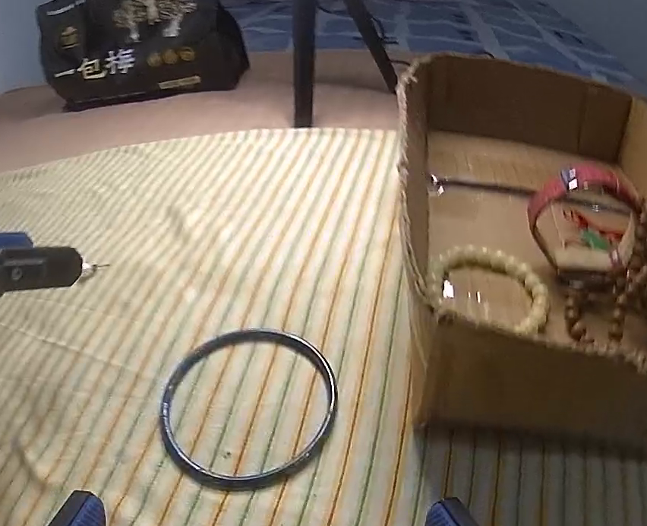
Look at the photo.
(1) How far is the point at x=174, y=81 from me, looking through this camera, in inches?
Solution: About 18.3 inches
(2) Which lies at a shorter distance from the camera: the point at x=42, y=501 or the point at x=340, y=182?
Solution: The point at x=42, y=501
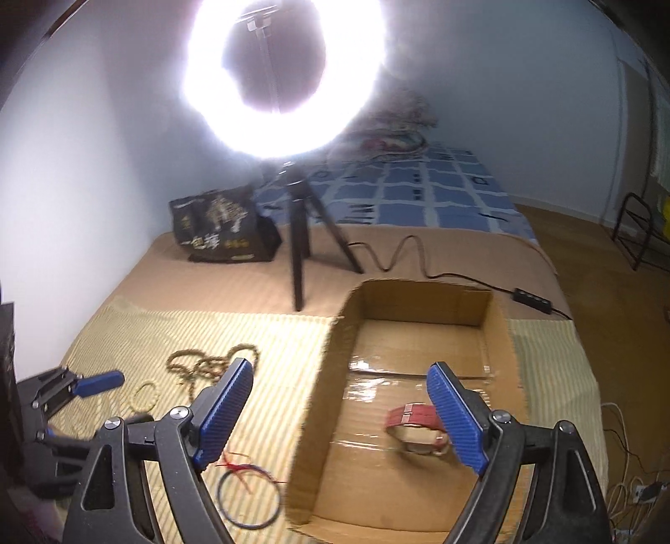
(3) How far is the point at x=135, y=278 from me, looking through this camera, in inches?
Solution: About 20.1 inches
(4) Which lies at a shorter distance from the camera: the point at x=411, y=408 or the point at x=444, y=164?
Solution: The point at x=411, y=408
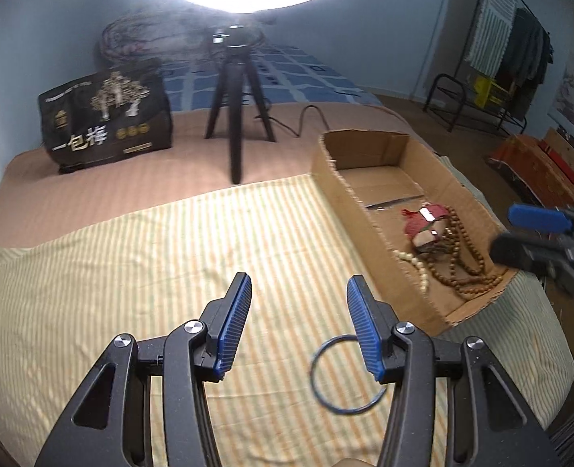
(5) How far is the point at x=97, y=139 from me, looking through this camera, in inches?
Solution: About 11.0 inches
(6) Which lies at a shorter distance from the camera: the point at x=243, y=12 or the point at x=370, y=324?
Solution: The point at x=370, y=324
